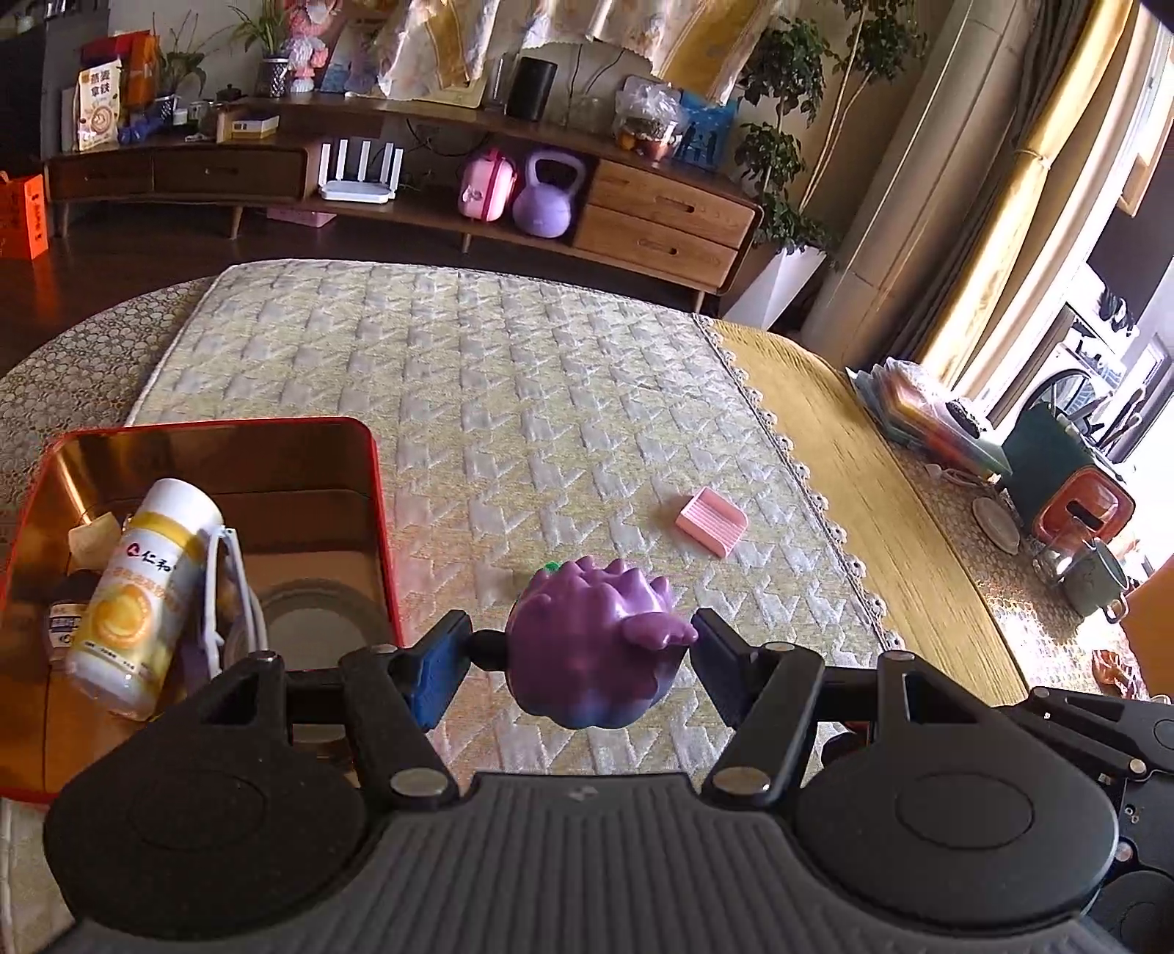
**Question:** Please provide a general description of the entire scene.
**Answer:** A black gripper is positioned above a table covered with a pale quilted cloth, on which a red-rimmed container of assorted items and a small pink object rest. In the background, a wooden cabinet holds a white router, a purple kettlebell and various household items. Potted plants and yellow curtains are also visible in the room.

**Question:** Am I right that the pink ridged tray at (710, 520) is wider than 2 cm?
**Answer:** yes

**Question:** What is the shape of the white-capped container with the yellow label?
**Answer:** The white-capped container is cylindrical.

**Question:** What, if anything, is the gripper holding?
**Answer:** The gripper is holding a purple, rounded object with bumpy protrusions between its two jaws.

